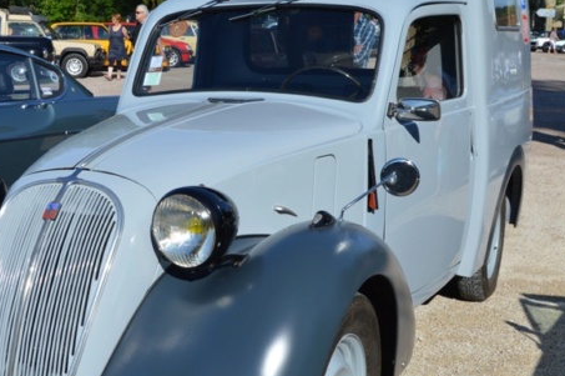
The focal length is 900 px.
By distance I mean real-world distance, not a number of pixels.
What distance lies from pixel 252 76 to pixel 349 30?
0.54m

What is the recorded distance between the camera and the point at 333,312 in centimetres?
296

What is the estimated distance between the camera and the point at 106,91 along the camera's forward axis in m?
20.4

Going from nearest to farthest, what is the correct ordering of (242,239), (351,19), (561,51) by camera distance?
(242,239), (351,19), (561,51)

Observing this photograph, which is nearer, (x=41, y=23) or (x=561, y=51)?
(x=41, y=23)

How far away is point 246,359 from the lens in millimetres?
2736

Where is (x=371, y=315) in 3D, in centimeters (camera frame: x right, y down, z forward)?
(33, 48, 338)

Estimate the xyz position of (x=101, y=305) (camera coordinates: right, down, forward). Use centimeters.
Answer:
(-59, 38, 289)

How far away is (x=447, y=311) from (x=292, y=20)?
238 centimetres

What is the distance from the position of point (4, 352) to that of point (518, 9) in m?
4.69

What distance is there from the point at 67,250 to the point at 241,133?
3.28ft

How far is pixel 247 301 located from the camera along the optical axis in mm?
2868

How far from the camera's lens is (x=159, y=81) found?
4.81 m

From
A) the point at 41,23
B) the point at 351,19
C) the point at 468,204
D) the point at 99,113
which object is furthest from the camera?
the point at 41,23

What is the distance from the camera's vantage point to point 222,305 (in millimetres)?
2874

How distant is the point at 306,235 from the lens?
10.5 ft

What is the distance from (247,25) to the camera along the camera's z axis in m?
4.52

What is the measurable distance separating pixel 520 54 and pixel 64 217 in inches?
169

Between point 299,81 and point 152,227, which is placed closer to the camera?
point 152,227

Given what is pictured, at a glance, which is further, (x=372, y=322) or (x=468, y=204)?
(x=468, y=204)

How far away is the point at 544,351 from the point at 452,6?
6.62 ft

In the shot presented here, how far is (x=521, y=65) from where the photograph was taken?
6537 millimetres

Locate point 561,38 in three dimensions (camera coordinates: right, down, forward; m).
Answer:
(17.26, -9.24, 56.89)
